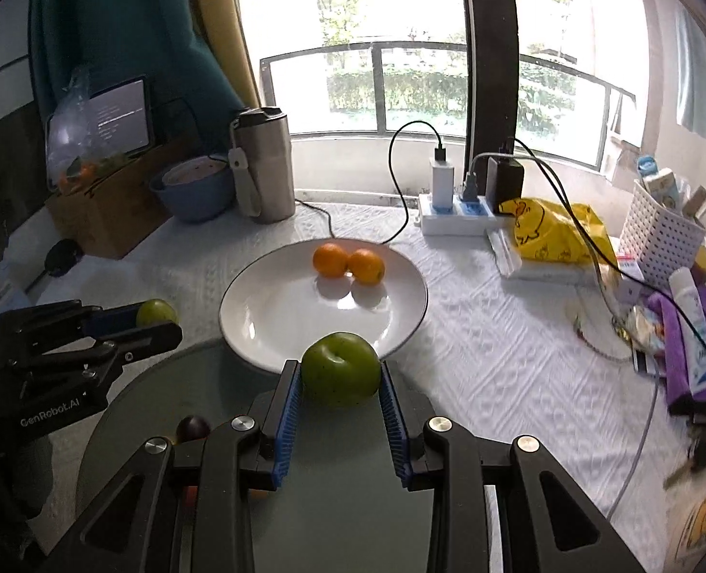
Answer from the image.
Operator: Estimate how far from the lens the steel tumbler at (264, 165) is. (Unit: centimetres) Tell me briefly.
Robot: It's roughly 35.6 cm from the lens.
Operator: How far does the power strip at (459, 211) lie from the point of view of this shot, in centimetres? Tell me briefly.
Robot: About 35.0 cm from the camera.
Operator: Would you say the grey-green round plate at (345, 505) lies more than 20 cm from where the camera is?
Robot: no
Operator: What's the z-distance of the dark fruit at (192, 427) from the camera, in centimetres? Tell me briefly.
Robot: Maybe 15.8 cm.
